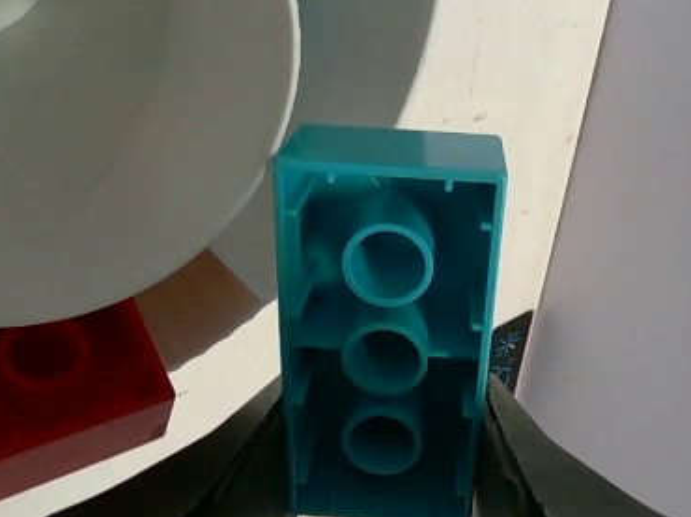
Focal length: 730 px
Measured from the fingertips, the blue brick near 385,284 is 44 mm away.
